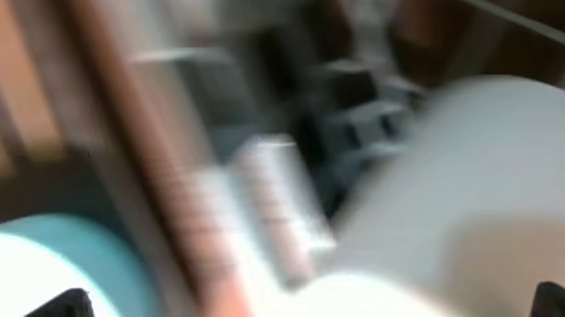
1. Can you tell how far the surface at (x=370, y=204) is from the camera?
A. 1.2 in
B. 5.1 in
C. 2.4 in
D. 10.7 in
B
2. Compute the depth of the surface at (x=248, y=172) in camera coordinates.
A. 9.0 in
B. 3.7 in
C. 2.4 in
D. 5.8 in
D
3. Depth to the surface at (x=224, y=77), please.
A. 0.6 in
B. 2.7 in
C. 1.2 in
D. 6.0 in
D
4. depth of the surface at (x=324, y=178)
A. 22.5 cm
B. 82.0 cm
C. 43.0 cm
A
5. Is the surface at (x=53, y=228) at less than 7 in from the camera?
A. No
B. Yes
A
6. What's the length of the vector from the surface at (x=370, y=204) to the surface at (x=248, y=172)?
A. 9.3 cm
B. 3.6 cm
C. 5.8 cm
B
